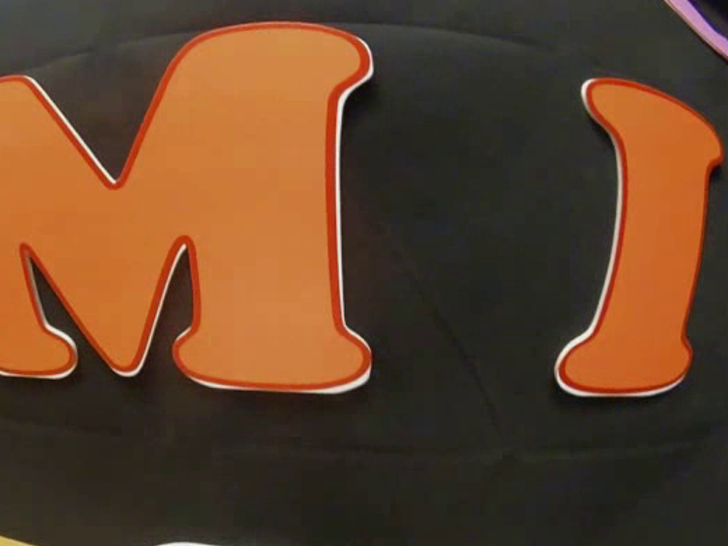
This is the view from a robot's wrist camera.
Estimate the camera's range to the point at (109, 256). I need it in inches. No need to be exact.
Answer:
11in
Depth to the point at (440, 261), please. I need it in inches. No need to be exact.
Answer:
12in
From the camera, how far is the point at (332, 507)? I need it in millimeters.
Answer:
357mm
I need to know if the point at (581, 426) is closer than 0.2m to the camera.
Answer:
no
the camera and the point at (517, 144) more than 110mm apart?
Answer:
yes
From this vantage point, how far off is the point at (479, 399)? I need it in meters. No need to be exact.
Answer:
0.33m
